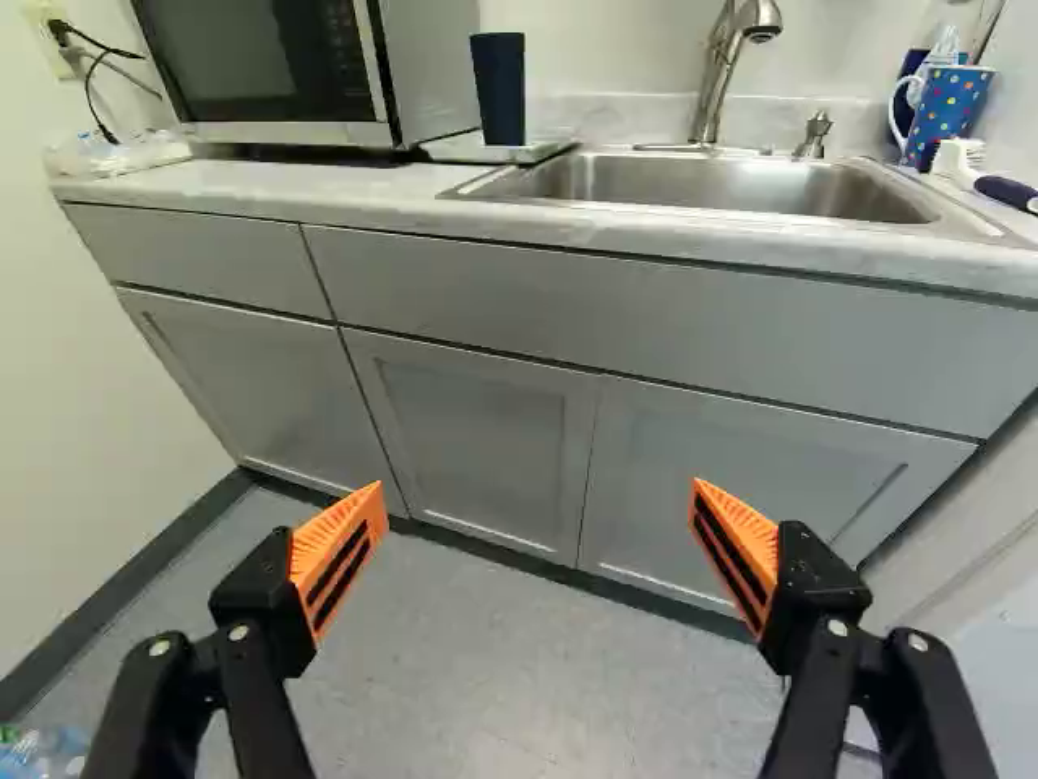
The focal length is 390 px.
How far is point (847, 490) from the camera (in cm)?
54.8
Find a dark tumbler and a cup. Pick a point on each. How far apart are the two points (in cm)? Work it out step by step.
Dark tumbler: pixel (498, 52), depth: about 59.1 cm
Cup: pixel (957, 90), depth: about 55.3 cm
Offset across the image: about 70.7 cm
Depth offset = 59.1 - 55.3 = 3.8 cm
Total distance = sqrt(offset across the image^2 + depth offset^2) = sqrt(70.7^2 + 3.8^2) = 70.8 cm
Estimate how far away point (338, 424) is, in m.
0.87
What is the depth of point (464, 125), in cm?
82.2
